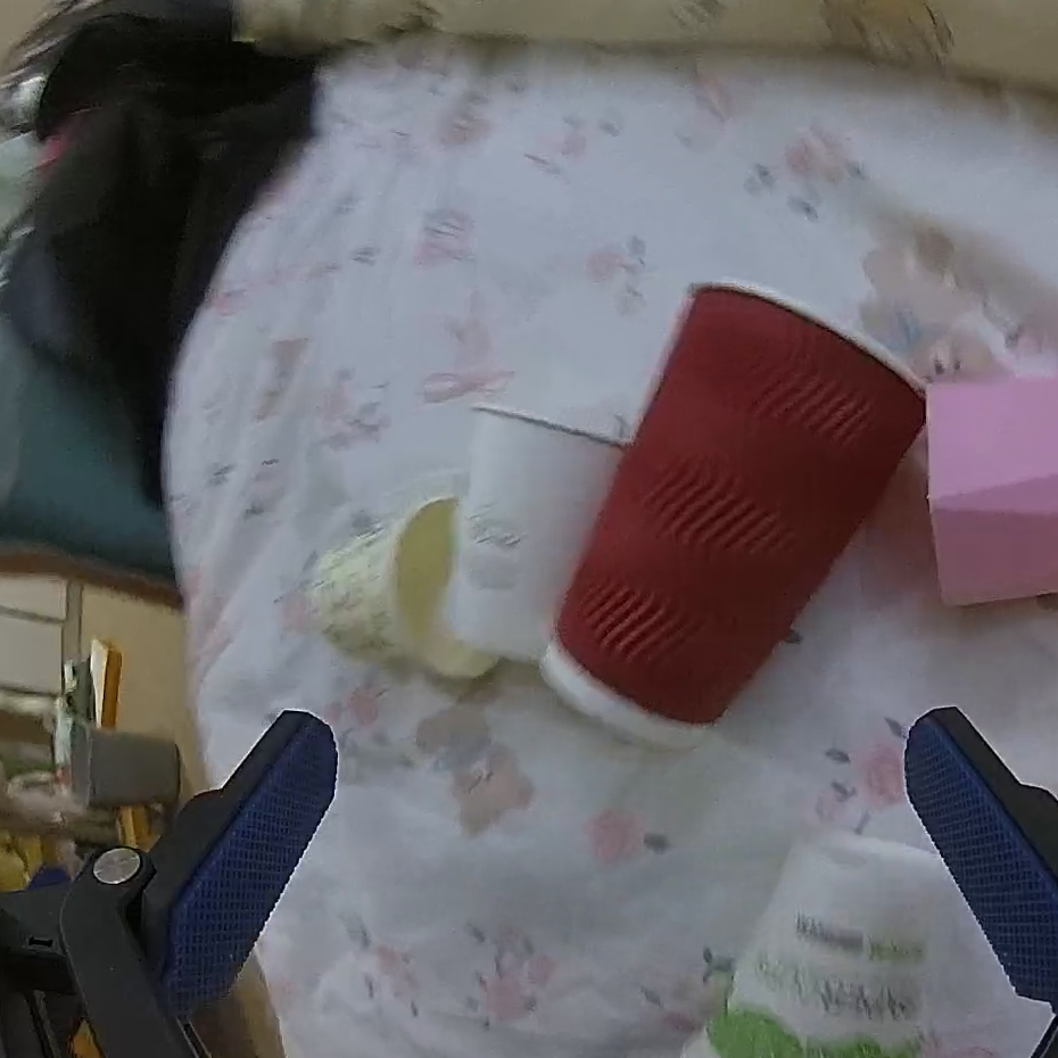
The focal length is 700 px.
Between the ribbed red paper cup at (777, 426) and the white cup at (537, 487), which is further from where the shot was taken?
the white cup
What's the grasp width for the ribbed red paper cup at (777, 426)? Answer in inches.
2.7 inches
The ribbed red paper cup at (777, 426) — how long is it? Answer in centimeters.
12.8 centimeters
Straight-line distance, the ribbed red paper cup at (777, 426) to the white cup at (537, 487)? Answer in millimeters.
83 millimeters
